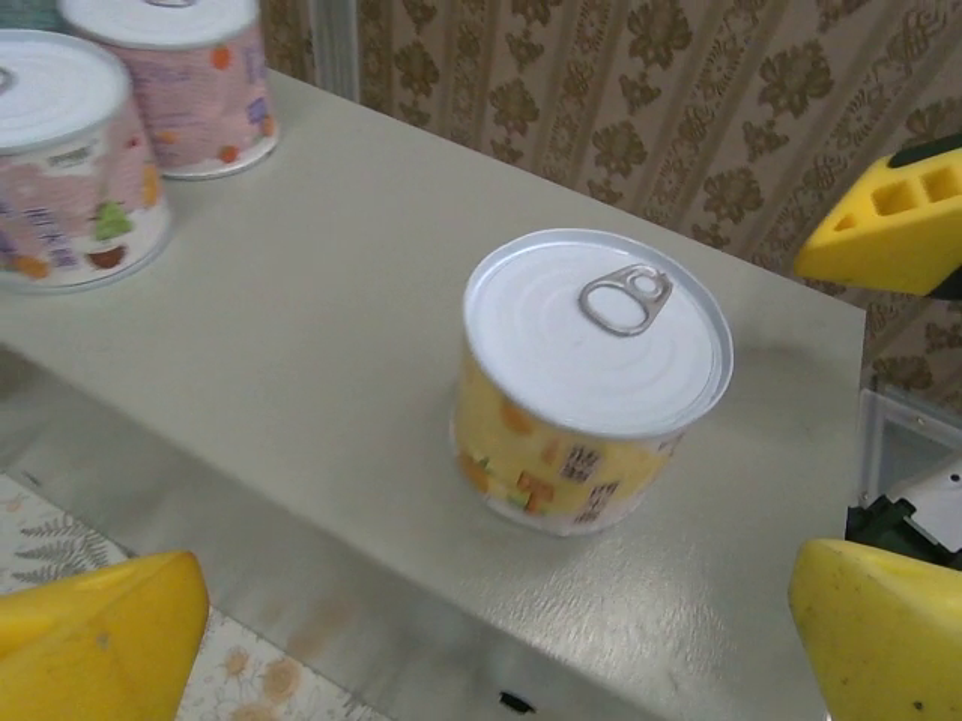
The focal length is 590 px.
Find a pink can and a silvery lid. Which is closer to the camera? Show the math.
Pink can: pixel (191, 53), depth ≈ 23.0 cm
Silvery lid: pixel (589, 326), depth ≈ 16.0 cm
Compare the depths: 16.0 < 23.0
Answer: silvery lid
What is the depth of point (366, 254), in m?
0.254
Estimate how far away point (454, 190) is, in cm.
28.9
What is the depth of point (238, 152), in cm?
27.1
